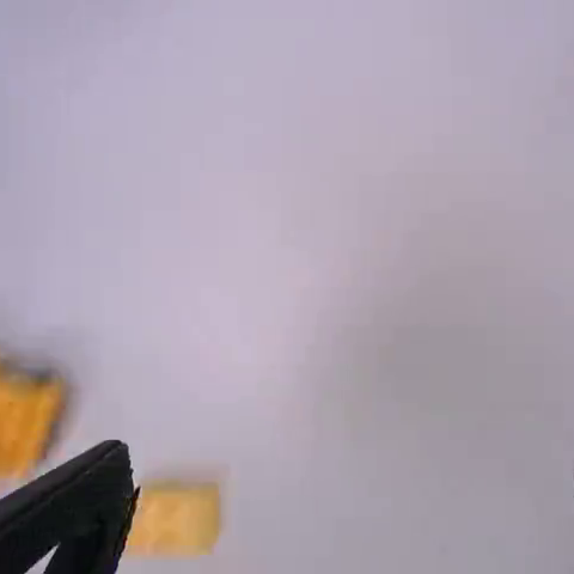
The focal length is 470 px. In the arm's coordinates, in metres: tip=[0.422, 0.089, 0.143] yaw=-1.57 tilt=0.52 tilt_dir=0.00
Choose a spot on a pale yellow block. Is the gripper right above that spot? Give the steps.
Pale yellow block: pixel (176, 523)
Where the gripper would land: (358, 371)
Error right in the image: about -0.107 m
Error up in the image: about -0.088 m
Image right, in the arm's axes = (cos(yaw), sin(yaw)) = (cos(-1.57), sin(-1.57)) = (0.001, -1.000)
Image up, in the arm's axes = (-sin(yaw), cos(yaw)) = (1.000, 0.001)
Move = error right * image right + error up * image up = -0.107 * (0.001, -1.000) + (-0.088) * (1.000, 0.001) = (-0.088, 0.107) m
Target = tip + move = (0.422, 0.089) + (-0.088, 0.107) = (0.334, 0.196) m
Length of the move = sqrt((-0.088)^2 + 0.107^2) = 0.139 m
Lined up (within 0.02 m)? 0.139 >= 0.02, so no
